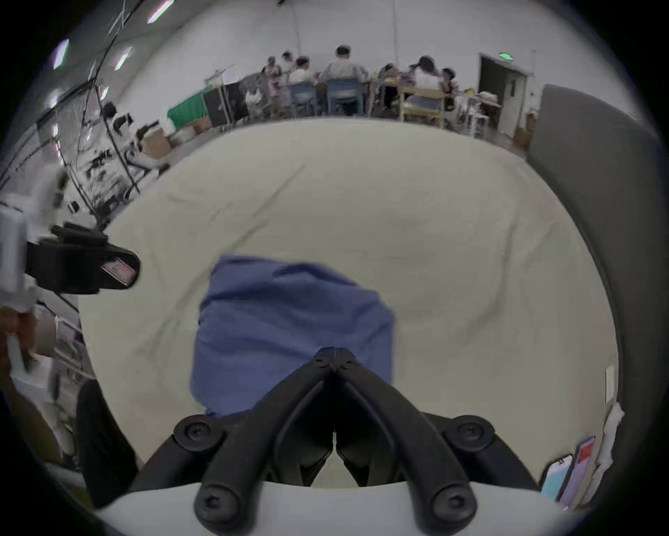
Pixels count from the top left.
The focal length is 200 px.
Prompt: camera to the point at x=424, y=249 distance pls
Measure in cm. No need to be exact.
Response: about 28 cm

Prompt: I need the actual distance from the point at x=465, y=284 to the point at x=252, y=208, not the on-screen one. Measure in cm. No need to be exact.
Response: about 41 cm

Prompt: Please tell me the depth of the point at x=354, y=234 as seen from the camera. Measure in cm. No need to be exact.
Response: about 31 cm

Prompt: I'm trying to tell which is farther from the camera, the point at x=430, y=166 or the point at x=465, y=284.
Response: the point at x=430, y=166

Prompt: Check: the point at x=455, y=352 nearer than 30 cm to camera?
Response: yes

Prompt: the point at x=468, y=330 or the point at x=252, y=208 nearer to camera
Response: the point at x=468, y=330

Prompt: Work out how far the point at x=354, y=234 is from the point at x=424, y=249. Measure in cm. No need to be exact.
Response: about 11 cm

